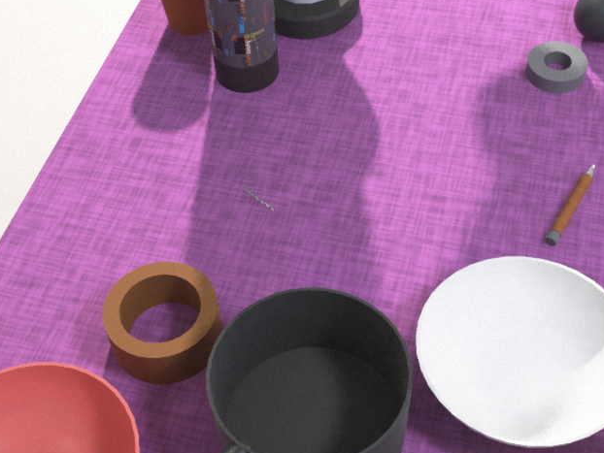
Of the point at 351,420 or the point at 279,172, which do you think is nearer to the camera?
the point at 351,420

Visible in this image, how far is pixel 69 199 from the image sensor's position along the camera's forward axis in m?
1.063

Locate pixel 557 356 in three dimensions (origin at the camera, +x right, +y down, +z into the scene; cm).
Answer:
(23.7, 12.1, 91.2)

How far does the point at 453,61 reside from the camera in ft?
3.842

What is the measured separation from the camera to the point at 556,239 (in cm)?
98.9

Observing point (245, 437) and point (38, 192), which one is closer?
point (245, 437)

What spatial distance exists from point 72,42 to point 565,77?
1453 mm

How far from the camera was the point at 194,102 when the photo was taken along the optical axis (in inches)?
45.18

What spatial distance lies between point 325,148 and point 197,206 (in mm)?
158

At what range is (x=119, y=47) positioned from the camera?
3.981ft

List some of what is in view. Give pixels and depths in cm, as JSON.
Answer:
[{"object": "bowl", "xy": [521, 351], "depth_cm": 91.7}, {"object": "pot", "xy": [310, 379], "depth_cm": 90.9}, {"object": "marker", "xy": [569, 208], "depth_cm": 101.0}]

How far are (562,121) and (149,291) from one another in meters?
0.499

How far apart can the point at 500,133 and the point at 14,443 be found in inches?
23.76

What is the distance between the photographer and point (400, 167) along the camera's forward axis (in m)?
1.071

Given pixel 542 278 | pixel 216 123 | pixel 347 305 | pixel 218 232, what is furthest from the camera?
pixel 216 123

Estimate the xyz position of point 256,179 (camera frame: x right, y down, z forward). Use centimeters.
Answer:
(-4.9, -5.1, 106.9)

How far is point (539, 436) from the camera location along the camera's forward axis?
847 mm

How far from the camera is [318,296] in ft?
2.842
